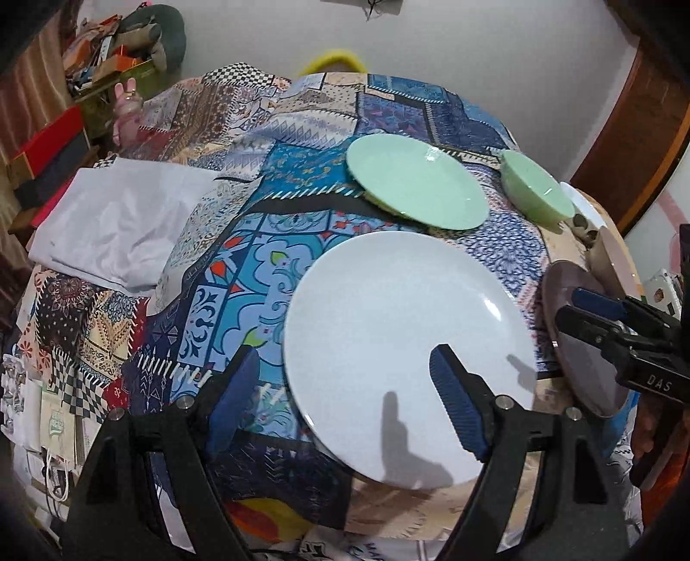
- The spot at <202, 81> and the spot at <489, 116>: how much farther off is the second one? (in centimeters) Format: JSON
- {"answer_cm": 10.3}
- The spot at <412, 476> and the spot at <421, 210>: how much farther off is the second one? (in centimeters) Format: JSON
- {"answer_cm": 15.1}
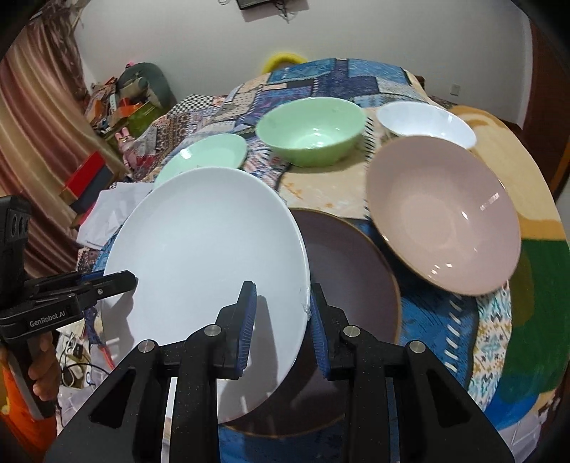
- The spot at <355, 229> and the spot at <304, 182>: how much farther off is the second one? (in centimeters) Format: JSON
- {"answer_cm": 6.9}
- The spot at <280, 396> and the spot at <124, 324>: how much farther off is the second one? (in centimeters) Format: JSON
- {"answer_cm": 2.8}
